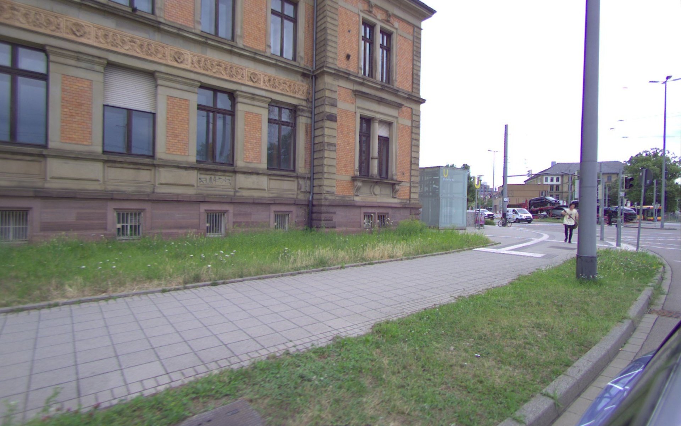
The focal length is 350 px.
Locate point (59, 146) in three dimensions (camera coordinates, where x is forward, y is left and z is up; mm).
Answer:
(9475, 7431, 1625)

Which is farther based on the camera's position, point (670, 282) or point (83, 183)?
point (83, 183)

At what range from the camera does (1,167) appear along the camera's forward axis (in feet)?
29.0

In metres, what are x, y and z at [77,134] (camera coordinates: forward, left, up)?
(9.71, 7.13, 1.99)

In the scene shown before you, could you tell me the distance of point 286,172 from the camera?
45.1 ft

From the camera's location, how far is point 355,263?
7.94 metres

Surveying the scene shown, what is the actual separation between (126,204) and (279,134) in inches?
317

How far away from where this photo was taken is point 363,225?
15.3m

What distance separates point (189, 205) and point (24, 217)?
13.5ft

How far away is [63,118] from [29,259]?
4.45 meters

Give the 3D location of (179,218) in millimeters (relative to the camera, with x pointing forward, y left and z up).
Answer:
(11330, 5032, -306)

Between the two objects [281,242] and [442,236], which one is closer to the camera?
[281,242]

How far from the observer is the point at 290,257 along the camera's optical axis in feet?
26.0

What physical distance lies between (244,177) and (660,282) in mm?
11567

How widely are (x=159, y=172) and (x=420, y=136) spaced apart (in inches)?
472

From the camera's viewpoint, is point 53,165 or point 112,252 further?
point 53,165

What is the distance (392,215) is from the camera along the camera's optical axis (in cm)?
1646

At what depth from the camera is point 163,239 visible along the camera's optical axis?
411 inches

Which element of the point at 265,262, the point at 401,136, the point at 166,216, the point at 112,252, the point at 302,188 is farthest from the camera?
the point at 401,136

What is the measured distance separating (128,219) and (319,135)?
7.30m

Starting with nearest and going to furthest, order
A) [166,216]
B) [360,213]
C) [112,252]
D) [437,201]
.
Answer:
[112,252] < [166,216] < [360,213] < [437,201]

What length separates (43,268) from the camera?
6202 mm

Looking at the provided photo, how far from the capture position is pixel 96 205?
9.96m
